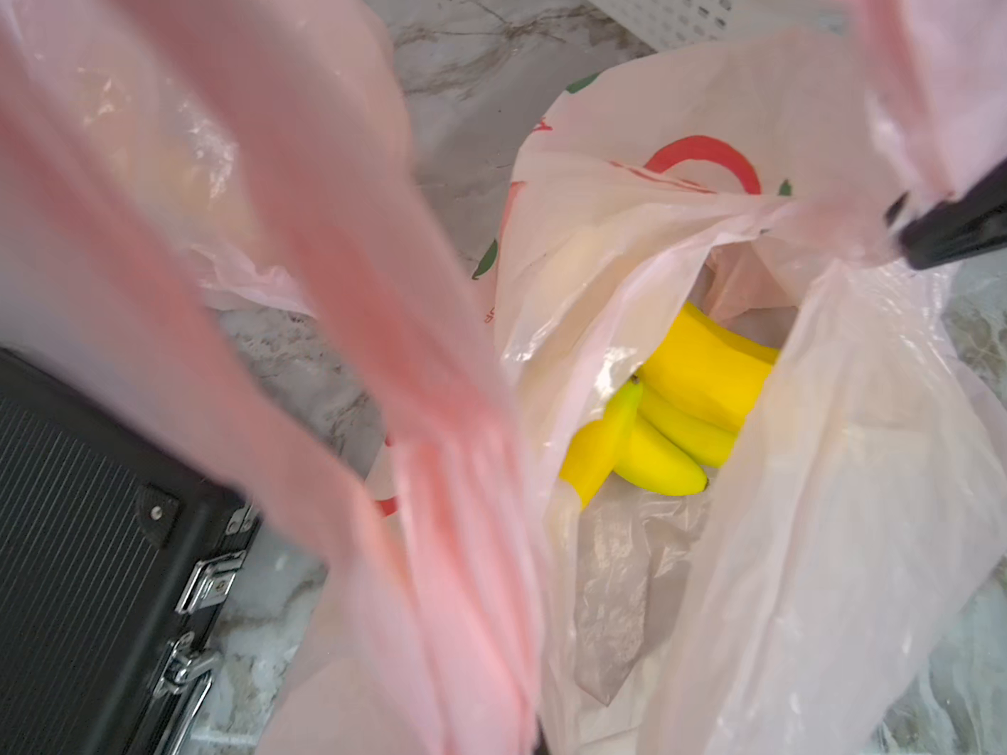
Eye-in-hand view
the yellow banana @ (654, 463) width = 1.0 inches
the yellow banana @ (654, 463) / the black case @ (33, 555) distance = 12.6 inches
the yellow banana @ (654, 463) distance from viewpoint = 9.1 inches
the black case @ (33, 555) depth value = 9.7 inches
